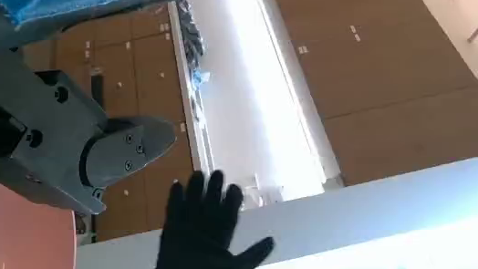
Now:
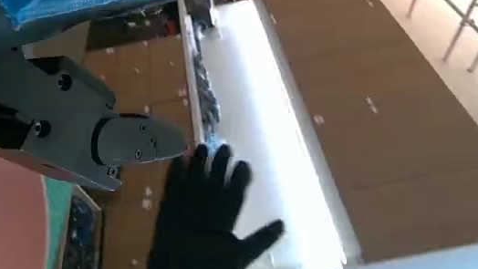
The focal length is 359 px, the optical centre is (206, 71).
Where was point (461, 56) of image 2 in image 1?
out of view
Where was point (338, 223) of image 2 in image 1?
[320, 148]
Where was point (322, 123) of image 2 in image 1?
[306, 53]
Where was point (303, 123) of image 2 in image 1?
[286, 52]
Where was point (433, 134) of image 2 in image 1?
[414, 60]
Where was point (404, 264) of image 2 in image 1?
[381, 185]
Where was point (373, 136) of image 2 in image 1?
[356, 64]
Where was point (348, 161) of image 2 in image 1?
[331, 90]
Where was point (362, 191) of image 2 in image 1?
[343, 118]
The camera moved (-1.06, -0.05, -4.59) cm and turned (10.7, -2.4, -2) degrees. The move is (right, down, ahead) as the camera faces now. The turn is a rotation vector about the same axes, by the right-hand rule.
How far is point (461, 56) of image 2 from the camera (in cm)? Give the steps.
Same point in image 1: out of view, so can't triangulate
Depth by eye ≈ 304.7 cm
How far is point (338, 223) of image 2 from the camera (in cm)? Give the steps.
Same point in image 1: (320, 148)
Lens distortion: small
Corrected for the turn = (320, 148) rotated by (-10.7, 2.4, 2) degrees = (340, 228)
Parallax in y = 228 - 223 = 5 px, too small to triangulate
Depth by eye ≈ 186.9 cm
